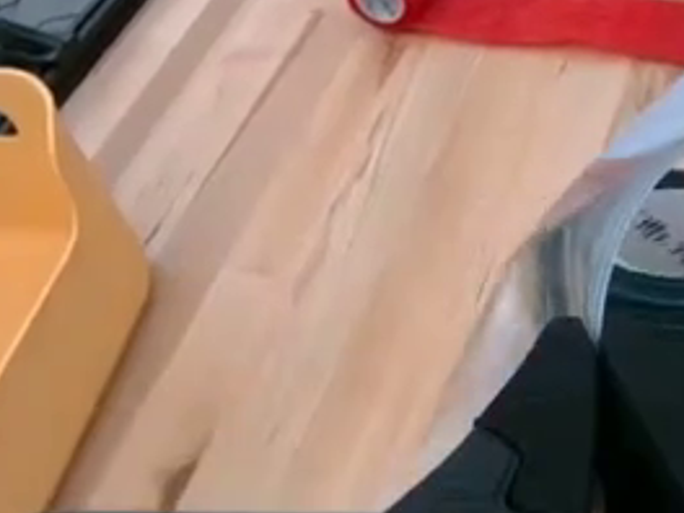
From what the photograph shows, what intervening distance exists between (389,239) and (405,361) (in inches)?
2.81

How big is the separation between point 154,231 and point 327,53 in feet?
0.50

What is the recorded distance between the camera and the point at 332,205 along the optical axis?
0.46 metres

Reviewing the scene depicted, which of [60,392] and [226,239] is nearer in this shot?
[60,392]

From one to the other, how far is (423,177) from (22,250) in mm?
230

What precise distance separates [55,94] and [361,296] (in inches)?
11.14

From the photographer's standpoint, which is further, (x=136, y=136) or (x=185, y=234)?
(x=136, y=136)

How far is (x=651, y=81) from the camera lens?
43.5 centimetres

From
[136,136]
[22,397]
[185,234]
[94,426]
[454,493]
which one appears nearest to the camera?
[454,493]

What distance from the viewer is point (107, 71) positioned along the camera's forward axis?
59.9 centimetres

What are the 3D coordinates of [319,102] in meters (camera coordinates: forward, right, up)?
(0.512, -0.011, 0.093)

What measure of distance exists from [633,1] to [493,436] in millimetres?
461

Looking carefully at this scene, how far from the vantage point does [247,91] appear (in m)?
0.54

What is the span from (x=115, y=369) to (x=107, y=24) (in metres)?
0.27

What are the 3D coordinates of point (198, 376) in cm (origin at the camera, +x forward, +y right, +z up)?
(43.0, -6.7, -5.8)

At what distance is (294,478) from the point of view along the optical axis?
15.02 inches

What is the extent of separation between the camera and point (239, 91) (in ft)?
1.78

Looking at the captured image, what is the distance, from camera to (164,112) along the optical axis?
21.84 inches

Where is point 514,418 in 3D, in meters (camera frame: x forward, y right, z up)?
(0.075, 0.016, -0.015)

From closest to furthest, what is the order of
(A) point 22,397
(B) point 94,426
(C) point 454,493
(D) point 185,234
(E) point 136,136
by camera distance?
(C) point 454,493 → (A) point 22,397 → (B) point 94,426 → (D) point 185,234 → (E) point 136,136

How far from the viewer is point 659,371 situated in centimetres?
8.2

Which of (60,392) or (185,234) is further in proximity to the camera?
(185,234)

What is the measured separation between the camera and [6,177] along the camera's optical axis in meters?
0.48
